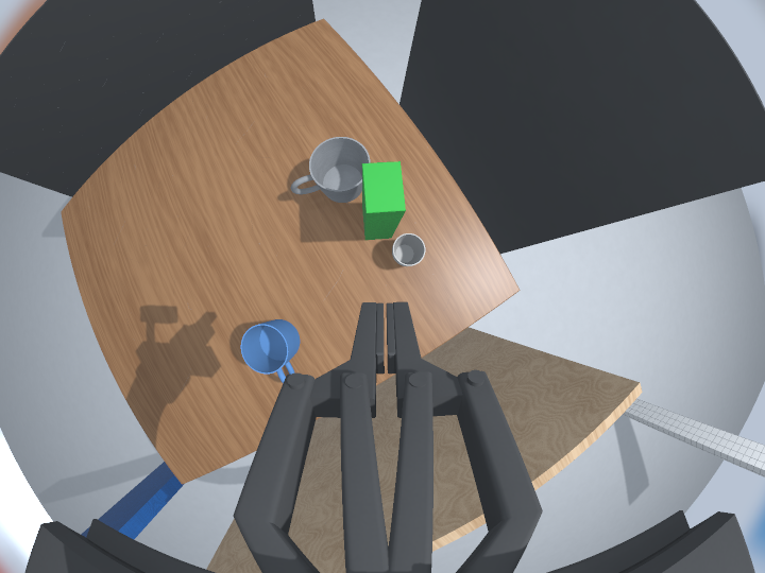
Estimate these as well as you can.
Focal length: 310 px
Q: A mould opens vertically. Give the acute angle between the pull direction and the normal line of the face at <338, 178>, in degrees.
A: 0
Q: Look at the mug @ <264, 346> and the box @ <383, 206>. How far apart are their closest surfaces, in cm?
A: 19
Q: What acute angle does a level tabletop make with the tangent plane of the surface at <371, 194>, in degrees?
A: 1
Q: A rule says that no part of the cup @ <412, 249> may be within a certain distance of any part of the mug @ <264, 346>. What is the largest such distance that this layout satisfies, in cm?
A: 20
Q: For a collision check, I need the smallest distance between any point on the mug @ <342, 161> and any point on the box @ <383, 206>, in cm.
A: 1
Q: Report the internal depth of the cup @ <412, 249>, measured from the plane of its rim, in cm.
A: 5
